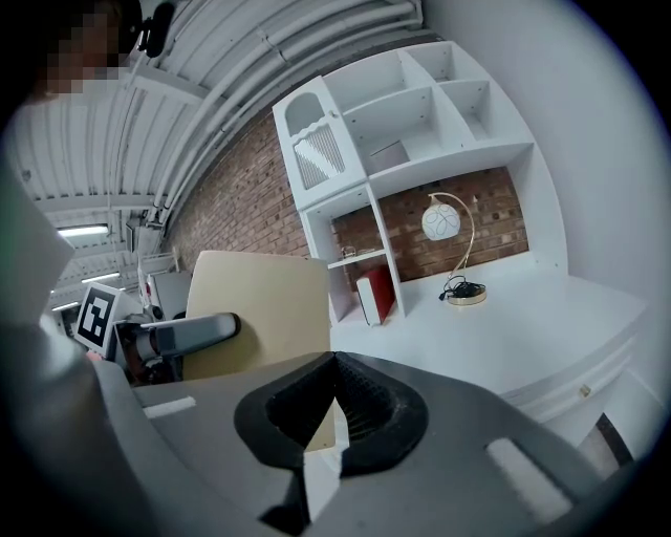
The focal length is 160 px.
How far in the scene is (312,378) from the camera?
79 mm

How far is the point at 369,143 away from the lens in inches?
26.78

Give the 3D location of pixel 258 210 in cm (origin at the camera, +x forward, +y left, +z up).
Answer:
(113.0, 60.5, 47.4)

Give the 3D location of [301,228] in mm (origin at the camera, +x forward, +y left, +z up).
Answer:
(1006, 223, 279)

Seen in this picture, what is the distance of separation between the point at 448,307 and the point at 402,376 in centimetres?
55.7

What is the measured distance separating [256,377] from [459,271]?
82.9 centimetres

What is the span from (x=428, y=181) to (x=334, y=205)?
456mm

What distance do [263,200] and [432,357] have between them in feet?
4.345

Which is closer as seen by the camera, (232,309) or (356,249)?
(232,309)

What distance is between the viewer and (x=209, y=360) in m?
0.119

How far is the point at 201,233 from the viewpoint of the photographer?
156.0 centimetres

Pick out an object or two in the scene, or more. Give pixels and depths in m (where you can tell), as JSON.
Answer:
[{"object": "lamp", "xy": [440, 221], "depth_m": 0.448}, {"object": "shelf", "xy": [419, 115]}]

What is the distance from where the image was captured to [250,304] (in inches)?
5.96

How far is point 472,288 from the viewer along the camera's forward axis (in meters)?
0.472

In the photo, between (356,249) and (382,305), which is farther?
(356,249)

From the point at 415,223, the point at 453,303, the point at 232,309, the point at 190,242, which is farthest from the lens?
the point at 190,242

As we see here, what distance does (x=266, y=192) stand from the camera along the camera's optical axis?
1.072m

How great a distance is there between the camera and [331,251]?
2.534 feet
